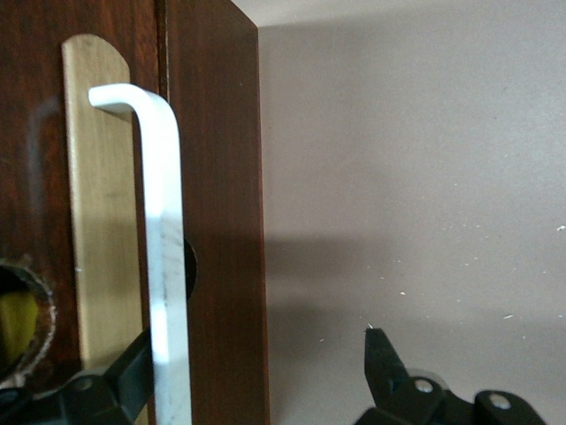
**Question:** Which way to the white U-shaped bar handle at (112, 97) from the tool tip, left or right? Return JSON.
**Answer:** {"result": "left"}

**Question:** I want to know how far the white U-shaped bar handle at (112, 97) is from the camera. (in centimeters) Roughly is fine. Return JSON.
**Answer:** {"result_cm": 12}

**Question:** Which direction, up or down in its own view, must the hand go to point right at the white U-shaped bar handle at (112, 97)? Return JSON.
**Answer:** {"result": "up"}

